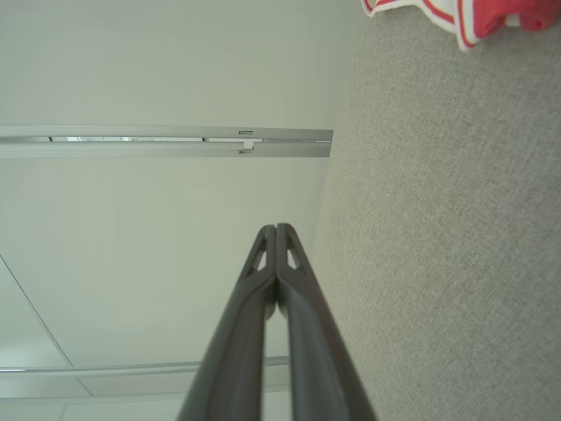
Operator: which is nearer, the surface at 341,302 or the surface at 248,88
Robot: surface at 341,302
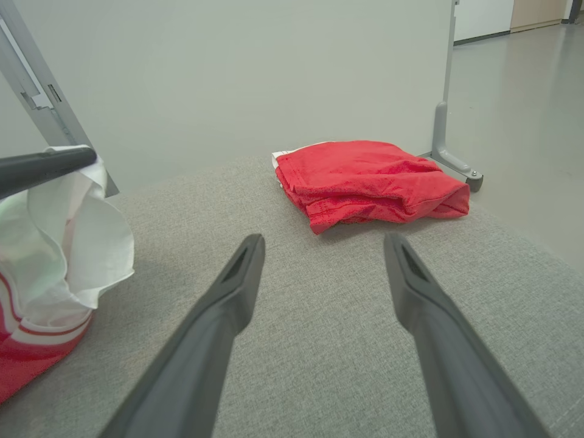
Operator: which is nearer, the surface at 24,304 or the surface at 103,128
Robot: surface at 24,304
